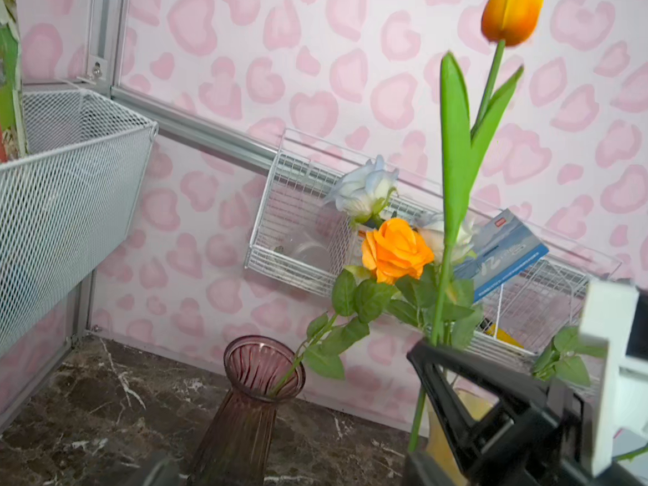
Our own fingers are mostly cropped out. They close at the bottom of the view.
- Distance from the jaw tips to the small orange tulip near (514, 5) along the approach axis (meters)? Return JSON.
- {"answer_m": 0.211}
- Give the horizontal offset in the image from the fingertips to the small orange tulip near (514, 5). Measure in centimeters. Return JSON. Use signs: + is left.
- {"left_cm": -14.0}
